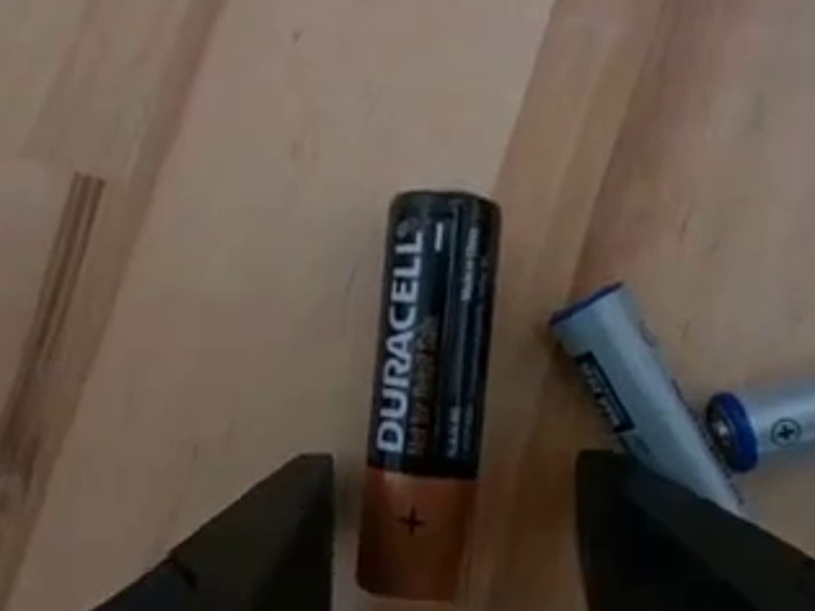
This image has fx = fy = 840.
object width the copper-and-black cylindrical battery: 12 mm
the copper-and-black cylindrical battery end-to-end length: 47 mm
